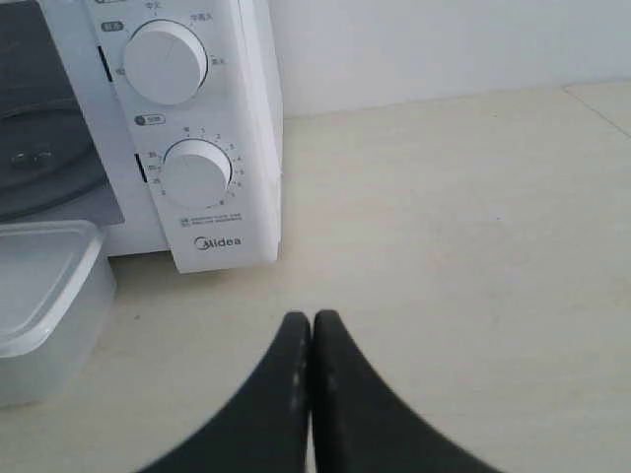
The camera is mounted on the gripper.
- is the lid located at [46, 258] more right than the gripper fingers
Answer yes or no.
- no
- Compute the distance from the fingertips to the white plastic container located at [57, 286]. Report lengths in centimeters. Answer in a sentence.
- It measures 27.9 cm.
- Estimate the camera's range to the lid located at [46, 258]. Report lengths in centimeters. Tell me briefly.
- Close to 36.1 cm.
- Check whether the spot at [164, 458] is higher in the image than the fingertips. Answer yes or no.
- No.
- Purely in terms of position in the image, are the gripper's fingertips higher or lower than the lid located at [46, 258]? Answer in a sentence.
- The gripper's fingertips are lower in the image.
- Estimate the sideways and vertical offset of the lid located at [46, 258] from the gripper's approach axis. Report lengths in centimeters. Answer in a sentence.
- Shift 19.4 cm left and 8.3 cm down.
